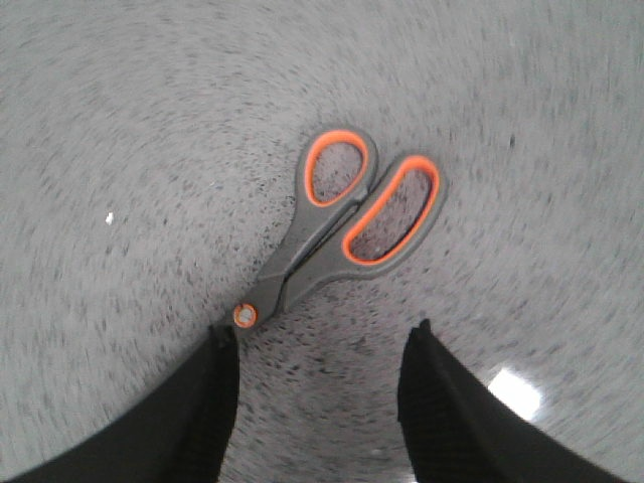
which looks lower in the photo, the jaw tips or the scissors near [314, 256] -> The jaw tips are lower in the photo.
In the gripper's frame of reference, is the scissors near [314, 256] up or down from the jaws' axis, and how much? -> The gripper should go 2.8 centimeters down.
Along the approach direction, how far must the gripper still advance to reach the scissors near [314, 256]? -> The scissors near [314, 256]: 12.1 centimeters.
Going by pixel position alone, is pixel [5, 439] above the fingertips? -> No.
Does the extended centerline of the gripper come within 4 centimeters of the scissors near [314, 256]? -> Yes.
